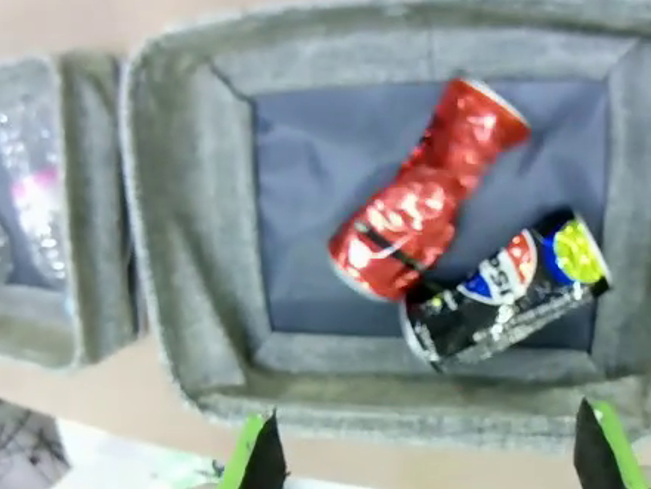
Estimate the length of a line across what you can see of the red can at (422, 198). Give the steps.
Real size ~ 12.3 cm
Opposite edges: (356, 288), (499, 97)
Size in pixels = sqrt((499 - 356)**2 + (288 - 97)**2) = 239 px
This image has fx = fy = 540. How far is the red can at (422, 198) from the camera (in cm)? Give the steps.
Distance from the camera = focal length * real size / size in pixels = 540 * 12.3 / 239 = 27.8 cm
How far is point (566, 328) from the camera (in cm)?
31.2
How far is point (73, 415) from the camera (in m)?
0.44
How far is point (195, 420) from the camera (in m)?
0.40
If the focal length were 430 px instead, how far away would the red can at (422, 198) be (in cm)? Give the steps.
Distance from the camera = focal length * real size / size in pixels = 430 * 12.3 / 239 = 22.1 cm
